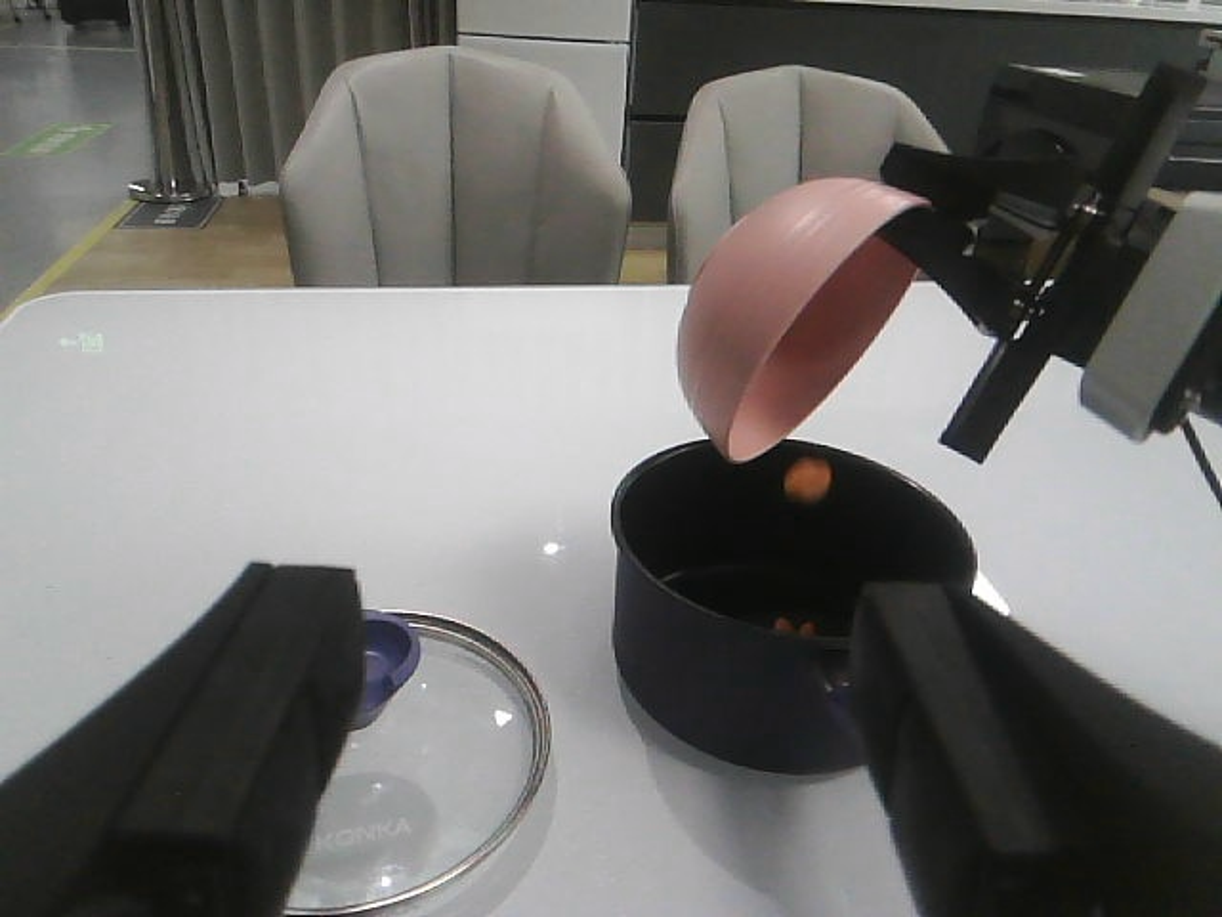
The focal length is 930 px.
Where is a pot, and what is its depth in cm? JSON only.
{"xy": [745, 558], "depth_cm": 54.1}
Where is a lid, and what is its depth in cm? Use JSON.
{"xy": [430, 788], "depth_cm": 40.5}
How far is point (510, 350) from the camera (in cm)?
82.0
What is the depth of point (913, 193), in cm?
36.5
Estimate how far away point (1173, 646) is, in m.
0.517
